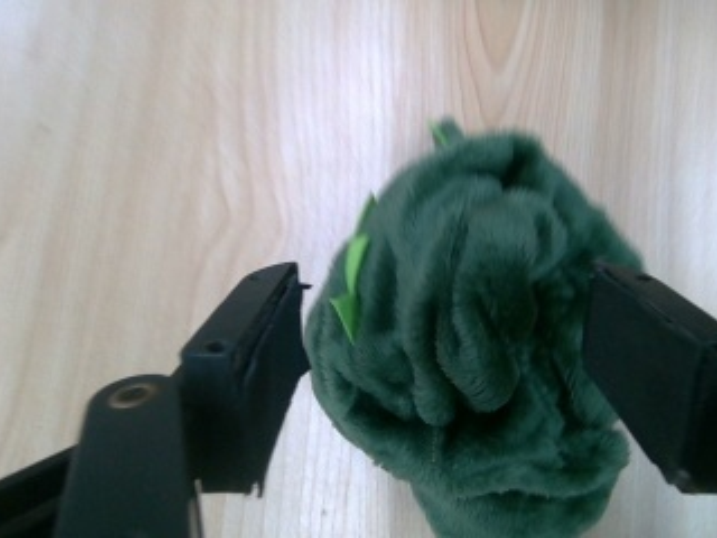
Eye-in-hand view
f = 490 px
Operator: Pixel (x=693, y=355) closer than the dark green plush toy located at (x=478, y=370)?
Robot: Yes.
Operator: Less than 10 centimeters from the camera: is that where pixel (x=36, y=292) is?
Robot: No.
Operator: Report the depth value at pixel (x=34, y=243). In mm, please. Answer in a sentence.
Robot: The distance from the camera to pixel (x=34, y=243) is 237 millimeters.
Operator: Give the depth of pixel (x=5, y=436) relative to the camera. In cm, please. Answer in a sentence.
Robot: Pixel (x=5, y=436) has a depth from the camera of 23.3 centimeters.
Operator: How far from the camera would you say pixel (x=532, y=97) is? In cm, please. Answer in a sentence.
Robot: Pixel (x=532, y=97) lies at roughly 21.4 centimeters from the camera.
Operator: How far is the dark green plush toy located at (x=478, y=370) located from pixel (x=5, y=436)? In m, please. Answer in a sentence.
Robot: A straight line from the dark green plush toy located at (x=478, y=370) to pixel (x=5, y=436) would be 0.226 meters long.
